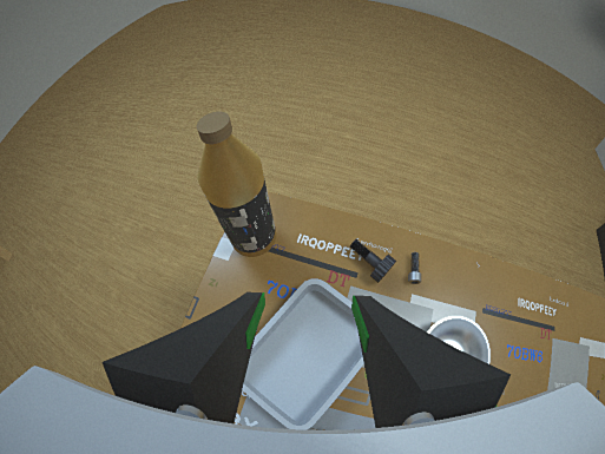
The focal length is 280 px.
<question>If I'm looking through this camera, how far away is the bolt at (374, 261)?</question>
<answer>Roughly 13.8 inches</answer>
<question>How far away from the viewer does point (262, 243) sit?</question>
<answer>Roughly 14.3 inches</answer>
<question>Which one's nearer, the bottle at (235, 186) or the tray at (304, 355)?</question>
<answer>The bottle</answer>
<question>Give me the depth of point (330, 205).</question>
<answer>Roughly 48.5 inches</answer>
<question>What's the distance to point (67, 333) from the camera position?</question>
<answer>Roughly 36.8 inches</answer>
<question>So which is further, point (109, 322) or point (19, 208)?</question>
<answer>Point (19, 208)</answer>
<question>depth from camera for point (407, 138)</question>
<answer>Roughly 57.2 inches</answer>
